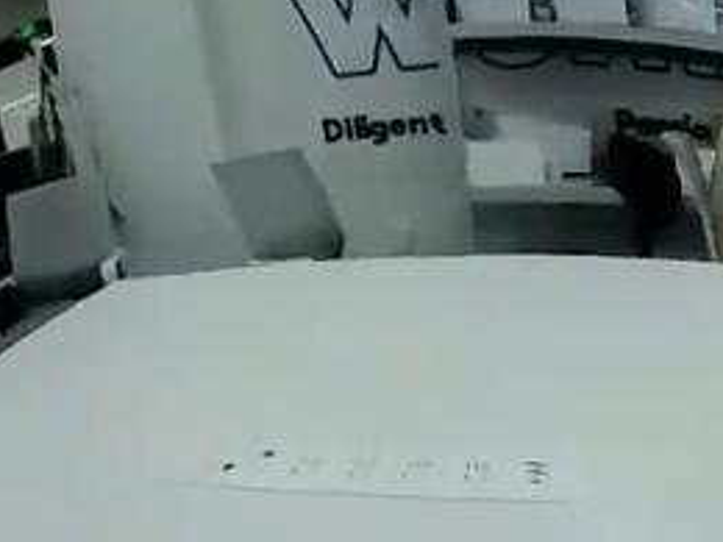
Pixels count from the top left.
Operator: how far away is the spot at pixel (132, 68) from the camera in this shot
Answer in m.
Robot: 2.29
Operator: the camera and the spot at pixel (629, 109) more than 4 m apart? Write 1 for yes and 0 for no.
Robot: 0
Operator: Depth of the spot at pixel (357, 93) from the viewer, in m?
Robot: 2.51
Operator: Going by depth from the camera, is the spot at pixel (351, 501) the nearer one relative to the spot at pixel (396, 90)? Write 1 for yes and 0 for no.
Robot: 1
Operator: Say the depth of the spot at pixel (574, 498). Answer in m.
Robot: 0.35
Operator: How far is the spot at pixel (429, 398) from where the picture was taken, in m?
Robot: 0.50
